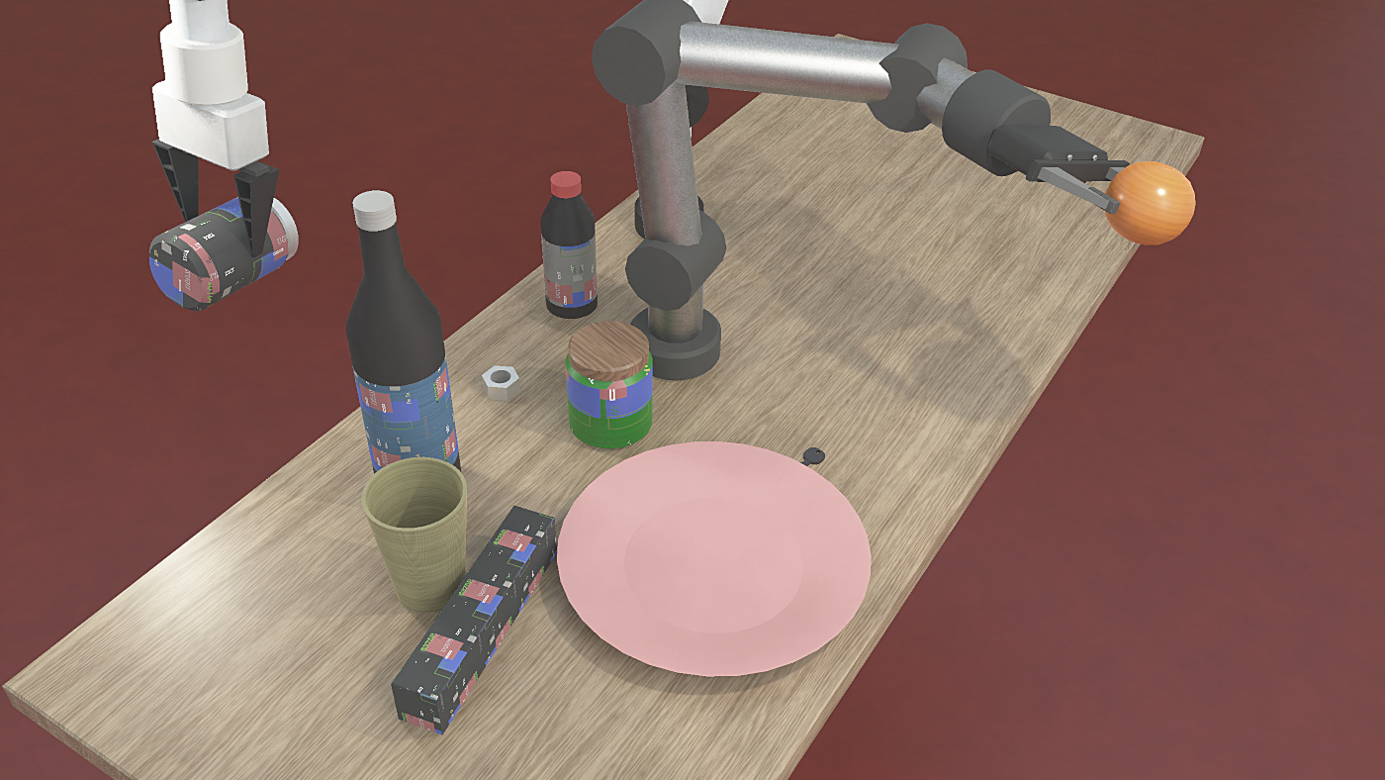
- What depth would a depth sensor at the camera report for the jar at pixel [218, 254]? Answer in a sentence.
- The range from the camera to the jar at pixel [218, 254] is 1.2 m.
- Is the nut at pixel [501, 383] in front of the cup at pixel [421, 550], as seen from the camera? Answer yes or no.
- no
- Now find how far the cup at pixel [421, 550] is from the jar at pixel [218, 254]. Answer in a sentence.
- The real-world distance between the jar at pixel [218, 254] and the cup at pixel [421, 550] is approximately 0.4 m.
- quick check: the surface at [1282, 73] or the bottle at pixel [569, 249] closer to cam? Answer in a sentence.
- In the comparison between the surface at [1282, 73] and the bottle at pixel [569, 249], the closer to the camera is the bottle at pixel [569, 249].
- What's the distance from my viewpoint to the surface at [1035, 370]? Answer in a sentence.
- Measured from the camera, the surface at [1035, 370] is 1.3 m away.
- If I'm looking through this camera, how far away is the surface at [1095, 501]? Answer in a sentence.
- The distance from the camera to the surface at [1095, 501] is 2.1 m.
